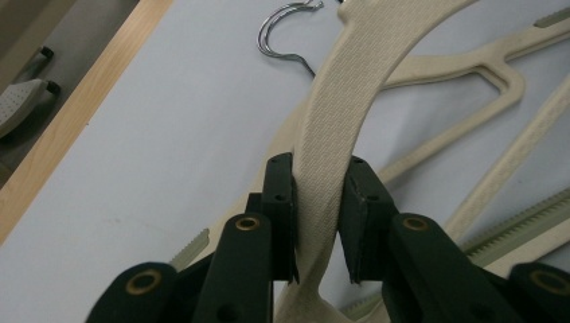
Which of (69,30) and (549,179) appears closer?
(549,179)

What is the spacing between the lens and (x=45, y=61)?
1.627 metres

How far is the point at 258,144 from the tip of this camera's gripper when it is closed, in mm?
77

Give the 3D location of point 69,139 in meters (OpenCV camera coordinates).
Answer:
(-0.216, -0.022, 0.289)

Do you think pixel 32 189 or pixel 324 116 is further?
pixel 32 189

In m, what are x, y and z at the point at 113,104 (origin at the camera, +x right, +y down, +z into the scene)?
(-0.149, -0.050, 0.252)

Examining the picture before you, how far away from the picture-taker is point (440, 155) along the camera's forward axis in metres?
0.145

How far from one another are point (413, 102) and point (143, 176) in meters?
0.184

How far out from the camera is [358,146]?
0.528 ft

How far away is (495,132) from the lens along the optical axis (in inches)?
5.50

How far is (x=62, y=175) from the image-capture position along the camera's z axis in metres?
0.240

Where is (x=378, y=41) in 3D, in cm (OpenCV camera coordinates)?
(2.4, -3.1, 7.4)

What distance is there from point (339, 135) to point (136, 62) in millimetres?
252

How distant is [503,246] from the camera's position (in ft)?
0.366

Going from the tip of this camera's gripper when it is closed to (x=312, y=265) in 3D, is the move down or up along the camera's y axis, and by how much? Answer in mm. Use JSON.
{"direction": "down", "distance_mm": 24}

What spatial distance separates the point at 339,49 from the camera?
0.243 ft

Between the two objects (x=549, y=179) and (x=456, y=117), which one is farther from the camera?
(x=456, y=117)

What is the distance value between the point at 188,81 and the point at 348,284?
18.5 centimetres

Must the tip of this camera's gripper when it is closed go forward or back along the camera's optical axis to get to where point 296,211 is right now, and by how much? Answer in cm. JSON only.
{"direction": "back", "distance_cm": 3.0}

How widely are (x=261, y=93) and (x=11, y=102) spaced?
1.710 meters

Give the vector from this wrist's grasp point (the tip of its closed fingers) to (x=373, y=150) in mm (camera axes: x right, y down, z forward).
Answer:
(38, -14, 44)

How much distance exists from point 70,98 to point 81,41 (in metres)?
1.651

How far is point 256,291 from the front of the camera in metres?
0.050

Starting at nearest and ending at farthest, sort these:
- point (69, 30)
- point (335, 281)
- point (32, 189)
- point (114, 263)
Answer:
point (335, 281) < point (114, 263) < point (32, 189) < point (69, 30)

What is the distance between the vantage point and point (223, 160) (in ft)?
0.619

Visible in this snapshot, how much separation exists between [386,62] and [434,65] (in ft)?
0.338

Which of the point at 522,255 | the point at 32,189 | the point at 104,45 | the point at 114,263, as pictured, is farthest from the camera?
the point at 104,45
